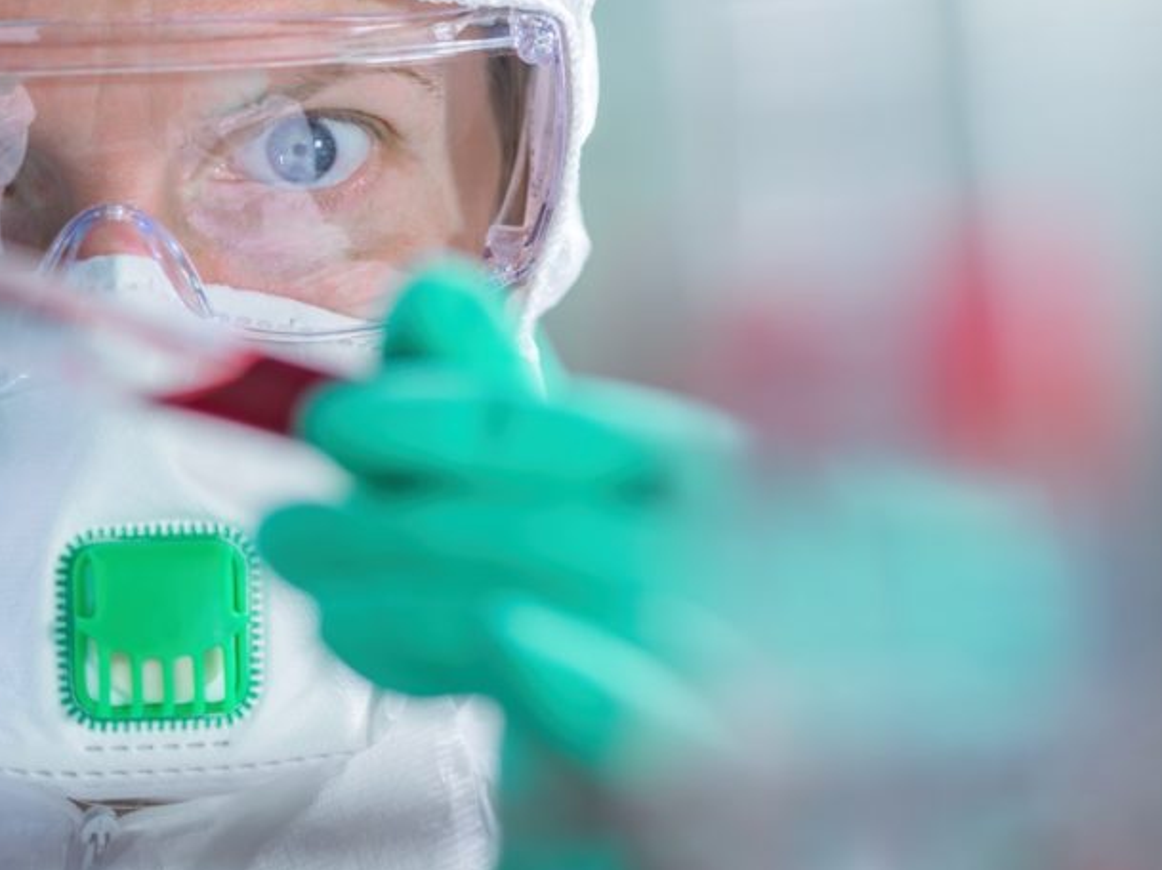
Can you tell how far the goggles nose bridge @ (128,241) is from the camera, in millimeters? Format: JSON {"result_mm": 479}
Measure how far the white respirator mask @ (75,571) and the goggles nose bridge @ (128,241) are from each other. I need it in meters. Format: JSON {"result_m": 0.058}
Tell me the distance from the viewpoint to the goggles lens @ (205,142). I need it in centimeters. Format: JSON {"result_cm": 49.2}
